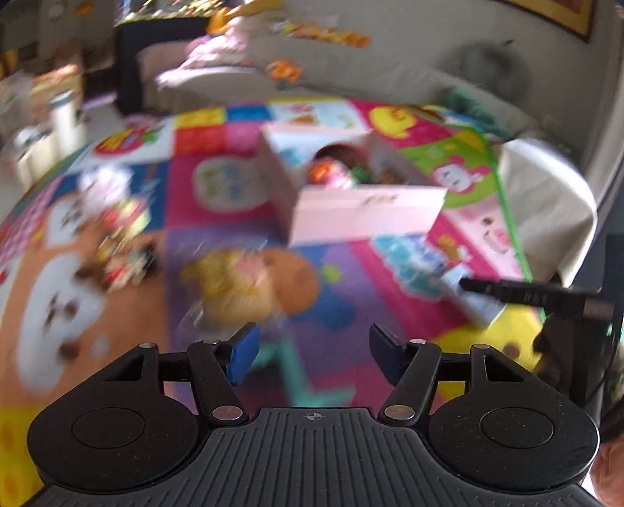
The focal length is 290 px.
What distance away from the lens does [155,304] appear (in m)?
0.222

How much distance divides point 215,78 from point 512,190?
1.475m

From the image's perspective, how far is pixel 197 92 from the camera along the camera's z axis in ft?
3.772

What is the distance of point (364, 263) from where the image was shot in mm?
309

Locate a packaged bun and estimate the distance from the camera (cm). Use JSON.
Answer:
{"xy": [233, 288], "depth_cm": 20.8}

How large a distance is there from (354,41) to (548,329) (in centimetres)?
163.1

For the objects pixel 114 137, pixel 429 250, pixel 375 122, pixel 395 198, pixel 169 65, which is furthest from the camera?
pixel 169 65

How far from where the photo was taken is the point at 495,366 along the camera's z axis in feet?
0.244

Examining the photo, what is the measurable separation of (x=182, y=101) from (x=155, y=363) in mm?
1586

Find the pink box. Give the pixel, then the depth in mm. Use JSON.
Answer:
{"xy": [366, 210], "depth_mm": 309}

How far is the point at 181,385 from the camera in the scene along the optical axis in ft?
0.580

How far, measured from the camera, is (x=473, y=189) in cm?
47.3

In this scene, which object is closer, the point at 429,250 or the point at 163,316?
the point at 163,316

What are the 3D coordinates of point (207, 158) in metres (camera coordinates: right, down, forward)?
(-0.167, -0.156, 0.423)

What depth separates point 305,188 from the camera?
0.266m

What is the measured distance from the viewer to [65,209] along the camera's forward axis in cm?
27.9

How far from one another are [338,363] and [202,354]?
0.502ft

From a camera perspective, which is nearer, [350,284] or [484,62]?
[350,284]

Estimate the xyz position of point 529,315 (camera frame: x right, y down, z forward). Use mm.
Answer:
(273, 74, 289)
